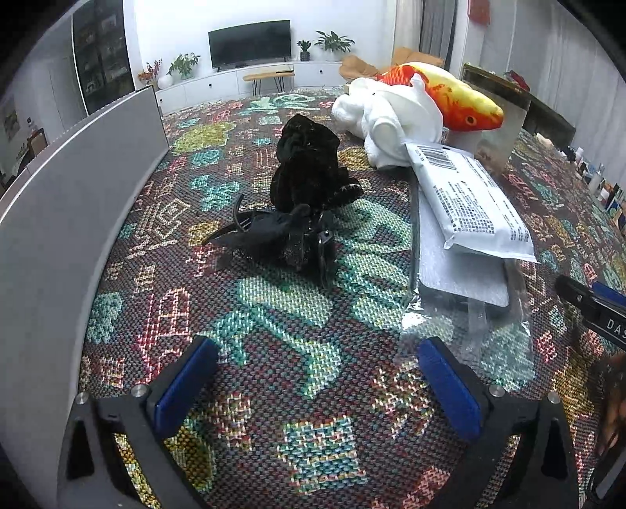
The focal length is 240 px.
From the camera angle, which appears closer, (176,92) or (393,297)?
(393,297)

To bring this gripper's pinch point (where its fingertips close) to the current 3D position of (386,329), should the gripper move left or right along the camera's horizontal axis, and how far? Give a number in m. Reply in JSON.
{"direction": "right", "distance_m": 0.036}

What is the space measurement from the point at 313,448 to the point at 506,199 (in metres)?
0.204

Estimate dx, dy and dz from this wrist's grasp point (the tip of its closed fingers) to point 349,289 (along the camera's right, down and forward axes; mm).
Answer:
(19, -24, 3)

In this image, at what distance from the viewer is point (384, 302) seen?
5.07 inches

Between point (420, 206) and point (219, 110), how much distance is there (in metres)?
0.402

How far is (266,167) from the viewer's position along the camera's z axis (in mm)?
207

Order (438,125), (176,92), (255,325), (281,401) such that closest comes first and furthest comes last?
(281,401) < (255,325) < (438,125) < (176,92)

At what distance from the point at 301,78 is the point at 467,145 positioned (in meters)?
2.660

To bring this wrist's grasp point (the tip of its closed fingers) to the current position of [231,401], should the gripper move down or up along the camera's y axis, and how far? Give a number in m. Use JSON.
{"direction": "down", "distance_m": 0.026}

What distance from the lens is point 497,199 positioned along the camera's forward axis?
13.4cm

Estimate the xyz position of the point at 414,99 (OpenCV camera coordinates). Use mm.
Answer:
(85, -147, 157)

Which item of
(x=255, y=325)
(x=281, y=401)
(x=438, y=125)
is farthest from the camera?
(x=438, y=125)

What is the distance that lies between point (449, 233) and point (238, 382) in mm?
136

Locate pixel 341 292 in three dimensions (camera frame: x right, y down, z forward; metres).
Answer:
(0.014, 0.012, 0.133)

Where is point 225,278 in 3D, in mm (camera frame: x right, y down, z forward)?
(-54, 5, 135)

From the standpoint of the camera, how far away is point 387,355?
11.1 centimetres

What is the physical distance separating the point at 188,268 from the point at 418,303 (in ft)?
0.466

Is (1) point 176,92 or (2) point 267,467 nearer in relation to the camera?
(2) point 267,467

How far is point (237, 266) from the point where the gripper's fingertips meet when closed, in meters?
0.061

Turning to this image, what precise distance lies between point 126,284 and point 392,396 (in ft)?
0.587

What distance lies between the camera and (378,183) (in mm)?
196

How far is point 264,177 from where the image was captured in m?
0.198

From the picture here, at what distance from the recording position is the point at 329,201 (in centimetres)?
14.3

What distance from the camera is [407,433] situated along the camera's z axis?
0.283ft

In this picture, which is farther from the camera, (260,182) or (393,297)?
(260,182)

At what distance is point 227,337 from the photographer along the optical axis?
11.4cm
